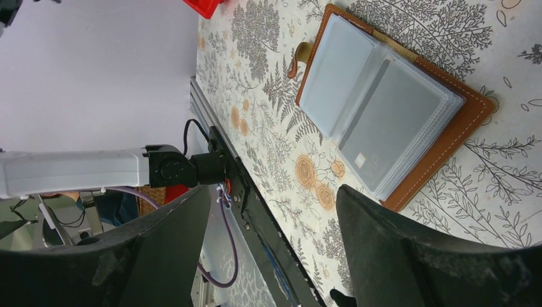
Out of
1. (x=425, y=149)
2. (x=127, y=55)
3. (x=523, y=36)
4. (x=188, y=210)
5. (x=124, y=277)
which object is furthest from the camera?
(x=127, y=55)

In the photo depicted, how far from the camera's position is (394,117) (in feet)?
0.629

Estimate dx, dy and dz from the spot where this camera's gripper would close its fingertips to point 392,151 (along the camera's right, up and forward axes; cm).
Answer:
(8.5, 2.2, 4.7)

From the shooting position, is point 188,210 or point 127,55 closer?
point 188,210

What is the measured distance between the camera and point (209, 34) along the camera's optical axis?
549 millimetres

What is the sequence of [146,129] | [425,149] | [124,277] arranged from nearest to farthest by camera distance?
[124,277], [425,149], [146,129]

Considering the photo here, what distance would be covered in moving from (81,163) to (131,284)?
42.2 centimetres

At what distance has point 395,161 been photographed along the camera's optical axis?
0.194m

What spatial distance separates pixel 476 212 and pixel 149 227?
0.593 feet

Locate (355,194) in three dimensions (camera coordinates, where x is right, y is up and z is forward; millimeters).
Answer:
(35, -17, 120)

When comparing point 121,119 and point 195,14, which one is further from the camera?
point 121,119

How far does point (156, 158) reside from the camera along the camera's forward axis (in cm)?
45.5

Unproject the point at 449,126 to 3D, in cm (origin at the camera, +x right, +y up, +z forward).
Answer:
(10.7, 1.8, 16.7)

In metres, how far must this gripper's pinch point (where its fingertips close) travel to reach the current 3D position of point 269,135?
0.241

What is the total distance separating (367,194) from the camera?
237 millimetres

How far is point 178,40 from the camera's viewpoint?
0.645 m

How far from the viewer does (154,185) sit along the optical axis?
1.502 ft

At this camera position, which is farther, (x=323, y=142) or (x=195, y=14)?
(x=195, y=14)

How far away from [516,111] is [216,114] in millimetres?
502

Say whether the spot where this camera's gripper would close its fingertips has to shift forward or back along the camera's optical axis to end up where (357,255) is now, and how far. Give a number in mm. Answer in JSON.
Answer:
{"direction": "back", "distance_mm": 38}

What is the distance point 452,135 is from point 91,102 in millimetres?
724

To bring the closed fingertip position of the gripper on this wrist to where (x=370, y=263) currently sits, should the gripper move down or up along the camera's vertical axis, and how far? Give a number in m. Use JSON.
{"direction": "down", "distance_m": 0.019}

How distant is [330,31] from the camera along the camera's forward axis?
239mm

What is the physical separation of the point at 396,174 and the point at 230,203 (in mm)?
411

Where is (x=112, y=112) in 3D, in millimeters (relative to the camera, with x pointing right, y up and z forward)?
(-397, 110, 678)

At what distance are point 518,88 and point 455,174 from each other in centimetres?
5.8

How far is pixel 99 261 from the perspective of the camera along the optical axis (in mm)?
56
